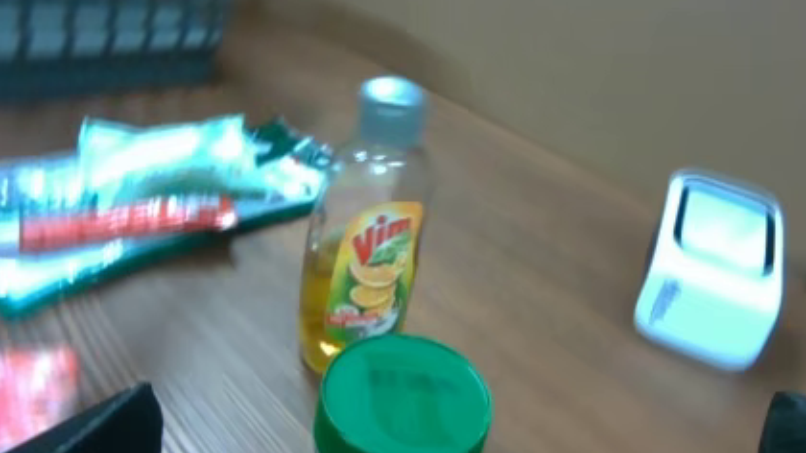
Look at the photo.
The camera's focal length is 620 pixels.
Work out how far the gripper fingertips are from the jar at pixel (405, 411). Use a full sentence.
The jar at pixel (405, 411) lies roughly 142mm from the fingertips.

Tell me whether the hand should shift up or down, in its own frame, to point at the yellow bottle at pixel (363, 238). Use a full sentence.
To aim directly at the yellow bottle at pixel (363, 238), the end effector must shift, in its own frame, down.

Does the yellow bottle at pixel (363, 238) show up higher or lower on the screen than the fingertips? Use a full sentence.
The yellow bottle at pixel (363, 238) is higher in the shot.

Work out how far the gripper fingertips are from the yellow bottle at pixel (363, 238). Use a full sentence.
The yellow bottle at pixel (363, 238) lies roughly 219mm from the fingertips.

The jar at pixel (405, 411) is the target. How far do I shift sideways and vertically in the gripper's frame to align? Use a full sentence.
To line the gripper up with the jar at pixel (405, 411) in its own frame, it should move 21mm left and 97mm down.

